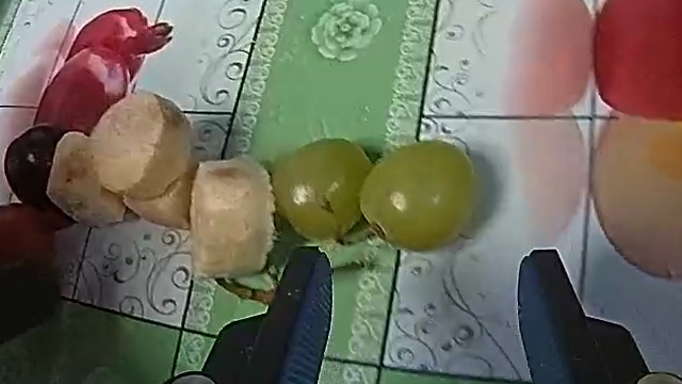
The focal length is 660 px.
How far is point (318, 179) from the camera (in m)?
0.156
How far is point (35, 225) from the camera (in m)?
0.181
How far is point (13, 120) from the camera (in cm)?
22.9
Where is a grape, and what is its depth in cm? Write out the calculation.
Position in the image: (375, 190)
Opposite edges: (359, 195), (482, 195)
Apparent span = 482 − 359 = 123 px
Physical span ≈ 2.9 cm
Depth = focal length × physical span ÷ apparent span = 660 × 2.9 ÷ 123 = 15.6 cm
